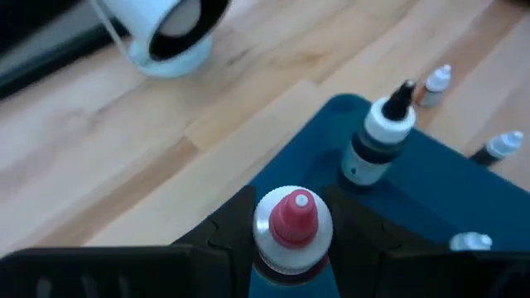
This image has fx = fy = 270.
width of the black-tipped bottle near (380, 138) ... 2.8cm
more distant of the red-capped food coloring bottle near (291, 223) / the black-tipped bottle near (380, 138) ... The black-tipped bottle
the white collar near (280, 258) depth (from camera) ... 8.1cm
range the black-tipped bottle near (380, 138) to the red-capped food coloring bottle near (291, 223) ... 11.6cm
